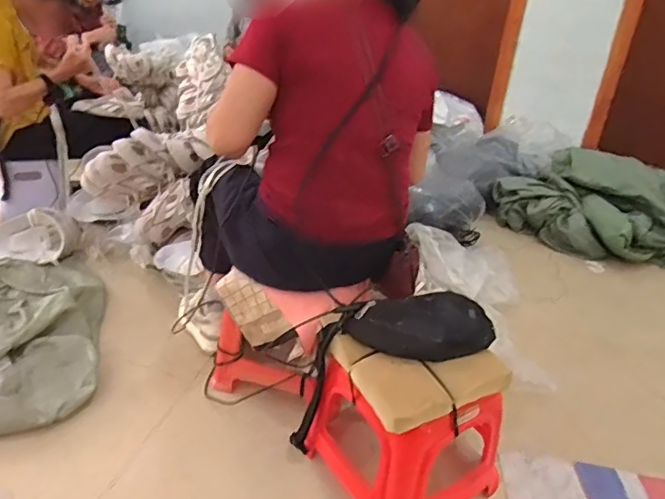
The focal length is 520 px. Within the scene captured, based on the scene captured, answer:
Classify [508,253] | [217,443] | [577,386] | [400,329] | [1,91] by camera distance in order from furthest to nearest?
[508,253], [1,91], [577,386], [217,443], [400,329]

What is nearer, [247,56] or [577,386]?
[247,56]

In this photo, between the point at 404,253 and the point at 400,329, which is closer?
the point at 400,329

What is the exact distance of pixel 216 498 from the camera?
3.366ft

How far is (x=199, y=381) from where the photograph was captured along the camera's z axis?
4.015ft

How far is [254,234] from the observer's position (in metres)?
1.110

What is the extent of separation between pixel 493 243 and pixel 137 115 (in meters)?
1.454

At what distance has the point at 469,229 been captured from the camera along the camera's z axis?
198.6 cm

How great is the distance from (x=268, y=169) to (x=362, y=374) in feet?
1.409

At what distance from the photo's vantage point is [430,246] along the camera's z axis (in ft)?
5.817

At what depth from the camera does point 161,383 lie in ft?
4.203

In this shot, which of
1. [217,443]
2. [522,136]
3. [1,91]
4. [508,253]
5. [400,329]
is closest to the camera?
[400,329]

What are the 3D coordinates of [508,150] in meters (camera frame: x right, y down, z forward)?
(0.809, -0.455, 2.466)

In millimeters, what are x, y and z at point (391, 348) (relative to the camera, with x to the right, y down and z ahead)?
(103, 176, 934)

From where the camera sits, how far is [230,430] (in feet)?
3.768

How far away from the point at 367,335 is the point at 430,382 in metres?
0.137

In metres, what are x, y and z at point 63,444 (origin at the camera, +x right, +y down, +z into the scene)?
(-0.571, 0.415, 1.086)

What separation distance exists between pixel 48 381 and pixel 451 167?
6.418 feet

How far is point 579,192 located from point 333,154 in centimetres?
155.1

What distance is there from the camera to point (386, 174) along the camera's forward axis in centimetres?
103.8

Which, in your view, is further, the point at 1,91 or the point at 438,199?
the point at 438,199

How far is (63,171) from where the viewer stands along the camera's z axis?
72.86 inches

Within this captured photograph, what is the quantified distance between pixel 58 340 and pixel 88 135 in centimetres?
100.6
